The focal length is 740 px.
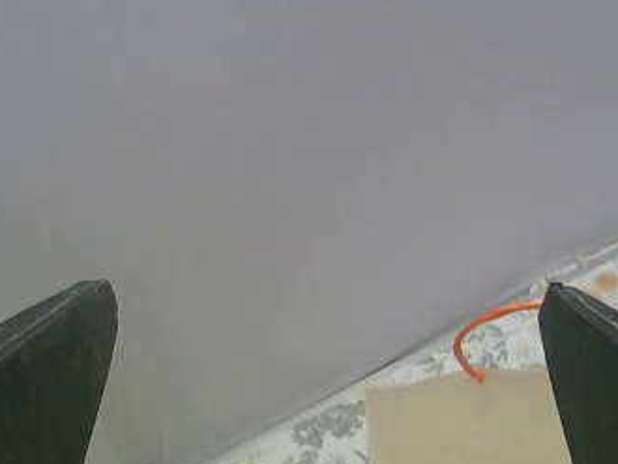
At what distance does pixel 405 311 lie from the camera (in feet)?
2.487

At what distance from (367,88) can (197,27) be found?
0.509 ft

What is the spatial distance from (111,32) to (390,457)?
318 millimetres

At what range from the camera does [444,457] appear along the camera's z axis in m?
0.396

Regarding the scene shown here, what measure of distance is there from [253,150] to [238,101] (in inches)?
1.76

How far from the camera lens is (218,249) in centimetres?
61.4

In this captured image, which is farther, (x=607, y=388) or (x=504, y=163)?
(x=504, y=163)

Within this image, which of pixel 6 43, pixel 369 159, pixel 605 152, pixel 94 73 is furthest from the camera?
pixel 605 152

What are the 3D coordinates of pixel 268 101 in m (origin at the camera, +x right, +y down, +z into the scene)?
(-0.030, -0.099, 0.561)

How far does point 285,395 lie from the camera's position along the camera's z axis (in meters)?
0.744

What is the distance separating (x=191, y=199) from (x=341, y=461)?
0.962 feet

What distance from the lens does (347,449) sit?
2.297 feet

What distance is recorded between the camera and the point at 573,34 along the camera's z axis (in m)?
0.660

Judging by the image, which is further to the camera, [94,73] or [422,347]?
[422,347]

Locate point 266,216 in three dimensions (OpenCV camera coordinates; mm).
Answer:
(-35, -13, 618)

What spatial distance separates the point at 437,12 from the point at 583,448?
509mm

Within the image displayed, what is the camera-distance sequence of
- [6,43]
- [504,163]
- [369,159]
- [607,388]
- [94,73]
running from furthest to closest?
[504,163]
[369,159]
[94,73]
[6,43]
[607,388]

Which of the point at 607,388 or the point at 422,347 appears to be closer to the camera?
the point at 607,388

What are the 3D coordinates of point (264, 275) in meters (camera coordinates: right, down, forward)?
(-0.038, 0.039, 0.651)

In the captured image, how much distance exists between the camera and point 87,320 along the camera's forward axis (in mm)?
135

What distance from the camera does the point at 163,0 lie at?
1.598 ft

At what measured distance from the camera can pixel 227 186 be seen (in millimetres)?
585

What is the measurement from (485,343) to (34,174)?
48.1cm
